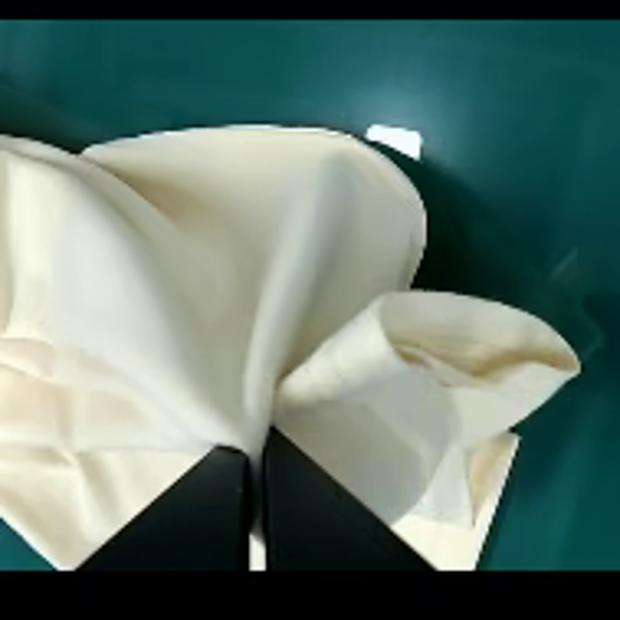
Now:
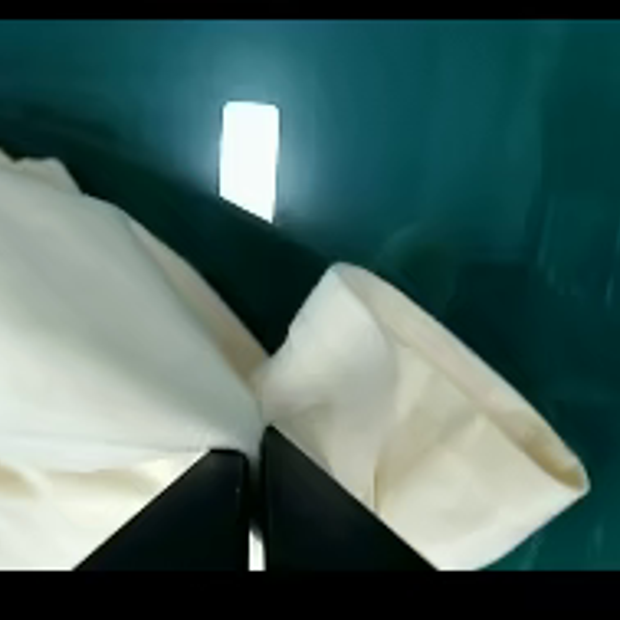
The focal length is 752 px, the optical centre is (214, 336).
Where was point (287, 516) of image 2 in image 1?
on the gripper
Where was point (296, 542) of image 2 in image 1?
on the gripper
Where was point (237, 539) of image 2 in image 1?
on the gripper
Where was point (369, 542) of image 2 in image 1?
on the gripper
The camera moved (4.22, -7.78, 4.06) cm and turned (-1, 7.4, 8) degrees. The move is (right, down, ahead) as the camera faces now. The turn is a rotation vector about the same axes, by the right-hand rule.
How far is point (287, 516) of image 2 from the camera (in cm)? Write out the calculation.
Match in image 1: it moves with the camera, so can't triangulate
Depth ≈ 12.5 cm
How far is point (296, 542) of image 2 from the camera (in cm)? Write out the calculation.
Match in image 1: it moves with the camera, so can't triangulate
Depth ≈ 11.6 cm
